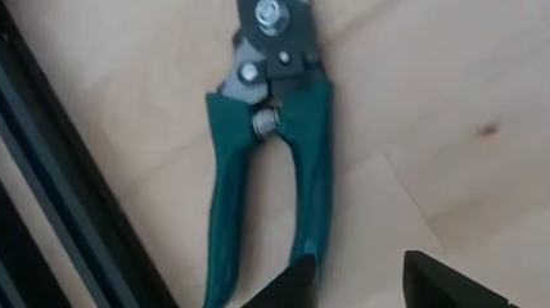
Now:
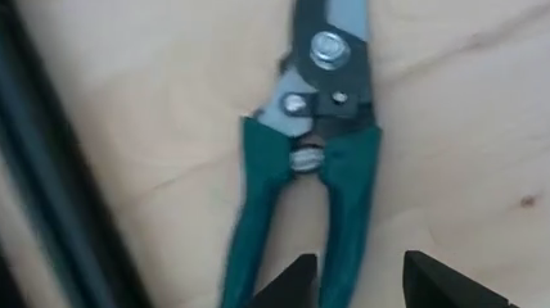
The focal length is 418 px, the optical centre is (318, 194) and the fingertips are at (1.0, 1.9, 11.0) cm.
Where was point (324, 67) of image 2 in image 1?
[269, 33]
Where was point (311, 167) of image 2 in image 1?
[272, 128]
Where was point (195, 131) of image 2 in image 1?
[175, 113]
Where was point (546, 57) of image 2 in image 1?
out of view
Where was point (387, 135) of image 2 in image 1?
[339, 88]
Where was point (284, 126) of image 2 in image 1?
[245, 95]
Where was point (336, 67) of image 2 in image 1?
[279, 31]
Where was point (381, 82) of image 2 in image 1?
[328, 40]
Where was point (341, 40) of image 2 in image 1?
[279, 5]
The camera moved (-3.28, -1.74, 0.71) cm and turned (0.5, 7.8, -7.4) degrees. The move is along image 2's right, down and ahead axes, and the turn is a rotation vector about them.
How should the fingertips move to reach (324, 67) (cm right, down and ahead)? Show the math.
Same point in image 1: (269, 33)
Lens distortion: small
Without the rotation = (269, 33) rotated by (-0.5, -7.8, 7.4) degrees = (232, 25)
Disparity in x = 232 - 324 = -92 px
Pixels from centre = 232 - 318 = -86 px
Depth = (focal length * move right - pixels from centre * move ahead) / disparity = (418 * (-3.28) - (-86) * 0.71) / (-92) = (-1371.04 - (-61.06)) / (-92) = -1309.98 / (-92) = 14.2 cm
Right of the camera = (x - centre x) * depth / focal length = (324 - 318) * 14.2 / 418 = 0.2 cm
Down from the camera = (y - centre y) * depth / focal length = (67 - 194) * 14.2 / 418 = -4.3 cm
Offset = (right, down, depth) - fingertips = (0.2, -4.3, 14.2) - (1.0, 1.9, 11.0) = (-0.8, -6.2, 3.2) cm
If I closed now, would that point be between the fingertips? no
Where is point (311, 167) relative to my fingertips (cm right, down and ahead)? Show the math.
Same point in image 1: (272, 128)
Lens distortion: small
Without the rotation = (272, 128) rotated by (-0.5, -7.8, 7.4) degrees = (222, 121)
Disparity in x = 222 - 311 = -89 px
Pixels from centre = 222 - 318 = -96 px
Depth = (focal length * move right - pixels from centre * move ahead) / disparity = (418 * (-3.28) - (-96) * 0.71) / (-89) = (-1371.04 - (-68.16)) / (-89) = -1302.88 / (-89) = 14.6 cm
Right of the camera = (x - centre x) * depth / focal length = (311 - 318) * 14.6 / 418 = -0.2 cm
Down from the camera = (y - centre y) * depth / focal length = (167 - 194) * 14.6 / 418 = -0.9 cm
Offset = (right, down, depth) - fingertips = (-0.2, -0.9, 14.6) - (1.0, 1.9, 11.0) = (-1.2, -2.8, 3.6) cm
If I closed now, would that point be between the fingertips? no
